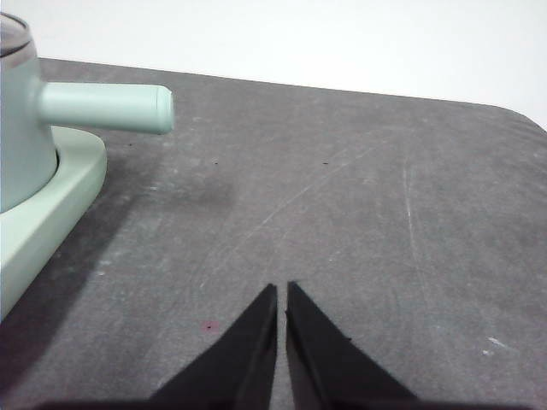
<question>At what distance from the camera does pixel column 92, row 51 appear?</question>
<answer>approximately 67.3 cm</answer>
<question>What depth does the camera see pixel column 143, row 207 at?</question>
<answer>approximately 34.7 cm</answer>
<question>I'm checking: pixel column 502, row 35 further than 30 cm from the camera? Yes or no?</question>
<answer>yes</answer>
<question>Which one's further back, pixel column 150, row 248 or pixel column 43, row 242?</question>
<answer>pixel column 150, row 248</answer>
